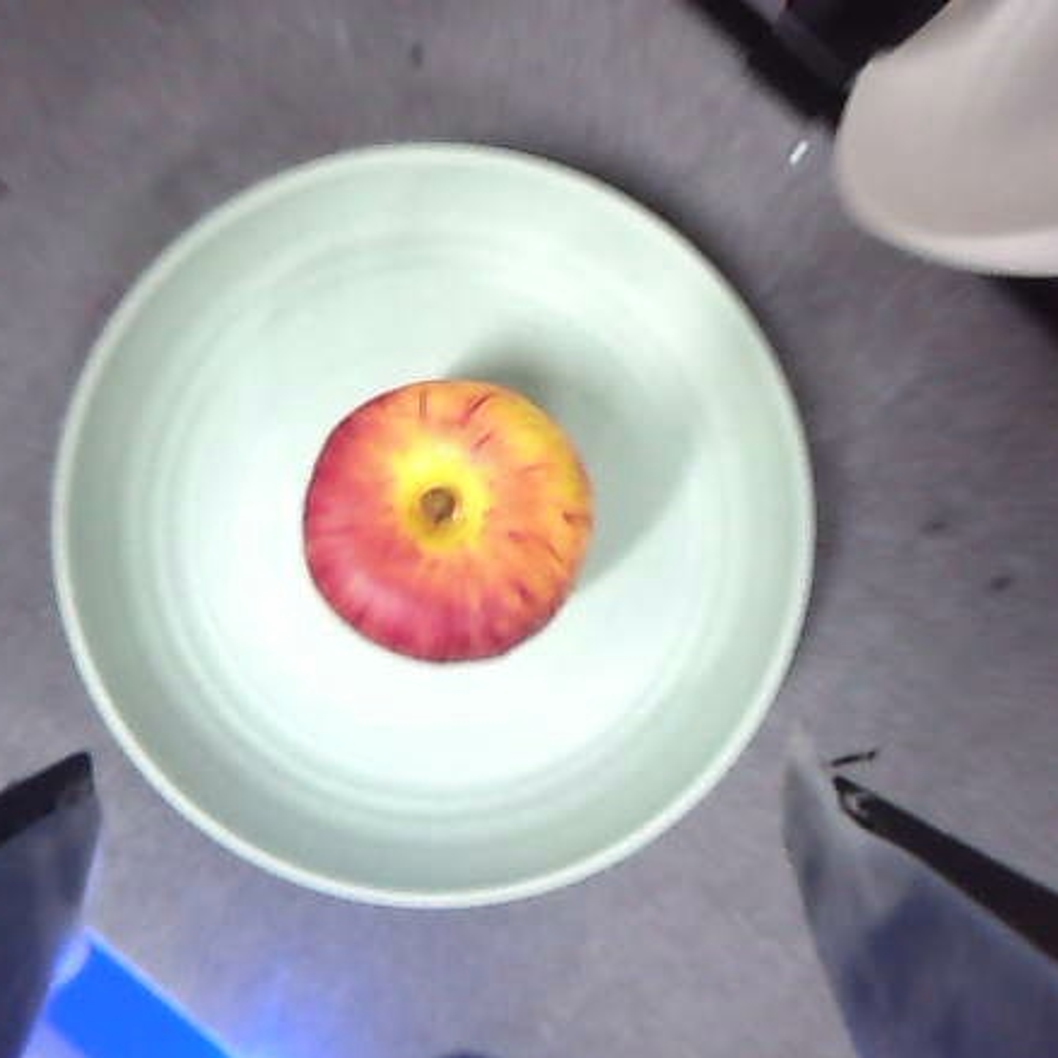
- the green plate_width: 200 millimetres
- point-to-point distance the green plate near [673, 654]–the red apple near [449, 519]: 96 millimetres
- camera-to-red apple distance: 241 millimetres
